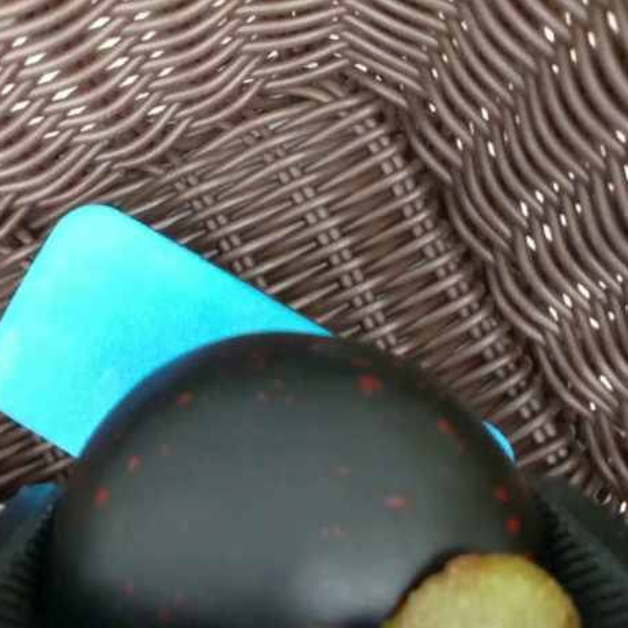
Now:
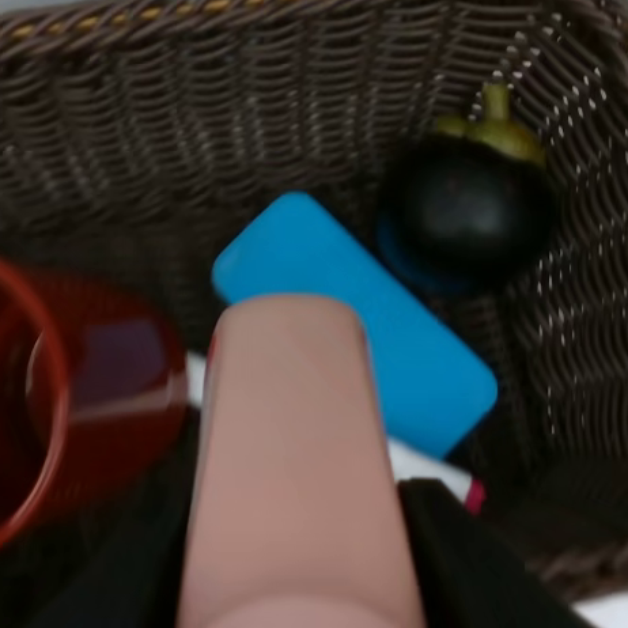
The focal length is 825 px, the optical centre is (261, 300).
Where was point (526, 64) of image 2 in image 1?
out of view
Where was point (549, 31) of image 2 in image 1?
out of view
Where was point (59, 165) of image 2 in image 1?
out of view
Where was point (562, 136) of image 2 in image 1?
out of view
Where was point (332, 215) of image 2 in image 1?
[164, 213]
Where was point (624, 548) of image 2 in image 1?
out of view
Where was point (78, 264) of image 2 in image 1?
out of view
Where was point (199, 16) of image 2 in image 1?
out of view
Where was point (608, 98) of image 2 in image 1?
out of view
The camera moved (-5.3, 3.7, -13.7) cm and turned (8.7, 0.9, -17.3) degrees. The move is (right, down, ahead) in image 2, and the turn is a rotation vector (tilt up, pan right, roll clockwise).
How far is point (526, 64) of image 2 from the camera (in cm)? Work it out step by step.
Same point in image 1: out of view, so can't triangulate
Estimated depth ≈ 29.3 cm
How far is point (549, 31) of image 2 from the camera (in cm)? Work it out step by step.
Same point in image 1: out of view, so can't triangulate
Estimated depth ≈ 27.9 cm
